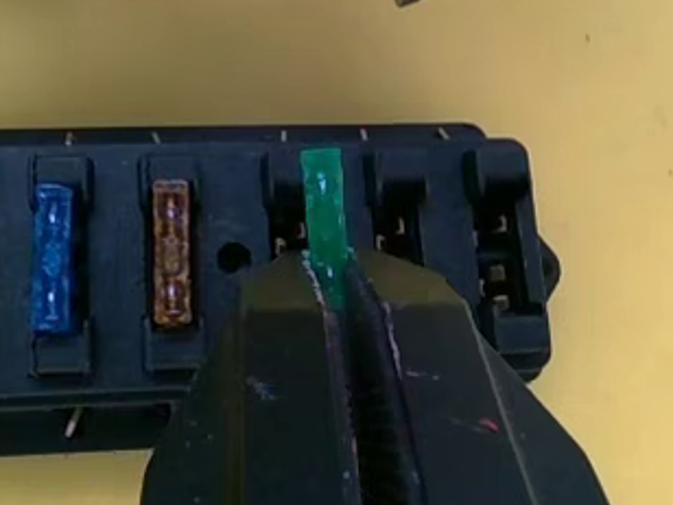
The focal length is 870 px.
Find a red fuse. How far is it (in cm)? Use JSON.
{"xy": [173, 311], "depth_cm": 11.5}
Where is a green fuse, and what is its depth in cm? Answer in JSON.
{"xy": [328, 250], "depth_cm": 10.3}
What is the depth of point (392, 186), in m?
0.124
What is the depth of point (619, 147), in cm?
15.8
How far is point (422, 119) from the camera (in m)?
0.153
